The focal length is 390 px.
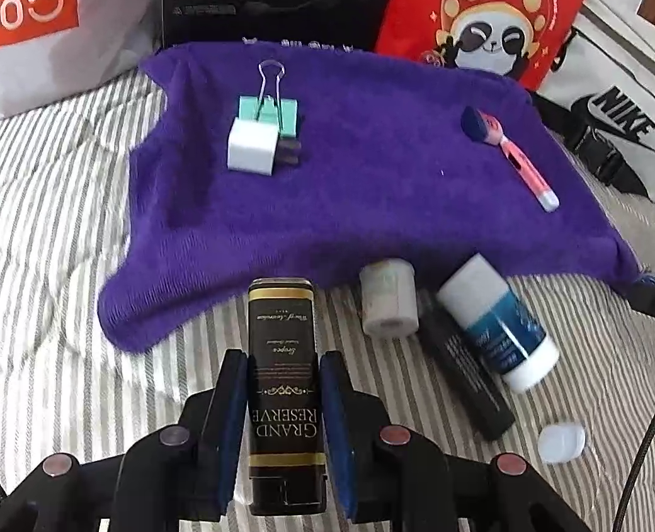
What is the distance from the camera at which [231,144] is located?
0.218 meters

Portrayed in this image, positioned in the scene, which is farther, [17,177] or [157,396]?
[17,177]

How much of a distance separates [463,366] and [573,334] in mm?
117

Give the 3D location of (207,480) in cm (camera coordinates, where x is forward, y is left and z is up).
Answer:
(6.4, 2.2, -4.2)

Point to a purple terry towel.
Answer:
(352, 179)

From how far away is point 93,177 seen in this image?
0.714 ft

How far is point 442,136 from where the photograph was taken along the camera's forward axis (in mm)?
314

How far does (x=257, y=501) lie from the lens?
9.7cm

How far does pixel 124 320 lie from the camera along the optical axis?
157 millimetres

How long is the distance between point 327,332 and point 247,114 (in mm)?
161

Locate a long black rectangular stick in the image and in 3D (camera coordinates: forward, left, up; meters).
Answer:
(468,381), at (0.186, -0.075, -0.059)

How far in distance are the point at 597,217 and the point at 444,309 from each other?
184 mm

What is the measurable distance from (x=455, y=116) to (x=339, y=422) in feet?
1.094

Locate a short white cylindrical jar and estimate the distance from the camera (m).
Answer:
(388,299), 0.185 m

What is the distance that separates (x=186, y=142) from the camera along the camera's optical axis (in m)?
0.199

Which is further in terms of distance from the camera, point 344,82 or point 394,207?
point 344,82

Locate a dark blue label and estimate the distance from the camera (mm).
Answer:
(497, 324), 189 mm

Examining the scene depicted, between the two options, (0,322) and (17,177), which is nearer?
(0,322)

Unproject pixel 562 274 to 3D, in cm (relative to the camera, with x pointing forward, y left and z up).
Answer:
(26.2, -18.4, -0.6)

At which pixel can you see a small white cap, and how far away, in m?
[563,442], 0.169 m

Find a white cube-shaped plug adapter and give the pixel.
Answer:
(252,148)

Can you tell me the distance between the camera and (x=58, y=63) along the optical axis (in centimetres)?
21.2

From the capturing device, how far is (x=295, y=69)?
11.58 inches
